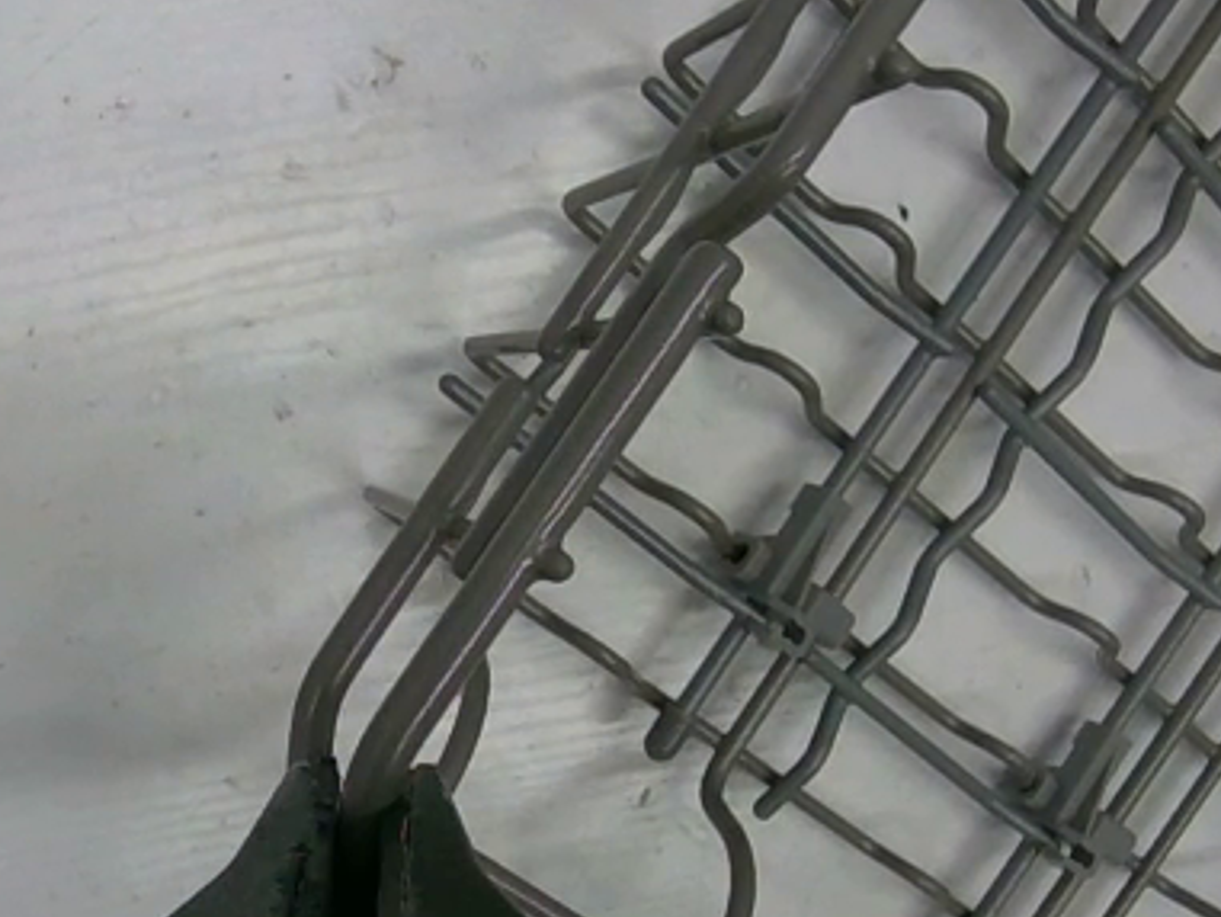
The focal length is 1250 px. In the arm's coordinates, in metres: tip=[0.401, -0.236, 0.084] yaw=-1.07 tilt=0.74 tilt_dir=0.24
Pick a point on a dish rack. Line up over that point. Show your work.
Dish rack: pixel (1168, 238)
Spot straight below the gripper: (361, 848)
Gap right in the picture ≈ 0.163 m
Gap up in the picture ≈ 0.090 m
Picture right, in the arm's axes = (cos(yaw), sin(yaw)) = (cos(-1.07), sin(-1.07)) = (0.480, -0.877)
Picture up, in the arm's axes = (-sin(yaw), cos(yaw)) = (0.877, 0.480)
Move = gap right * picture right + gap up * picture up = 0.163 * (0.480, -0.877) + 0.090 * (0.877, 0.480) = (0.157, -0.100) m
Goal = tip + move = (0.401, -0.236) + (0.157, -0.100) = (0.558, -0.336) m
Distance to move = sqrt(0.157^2 + (-0.100)^2) = 0.186 m
Already lined up (within 0.02 m)? 0.186 >= 0.02, so no
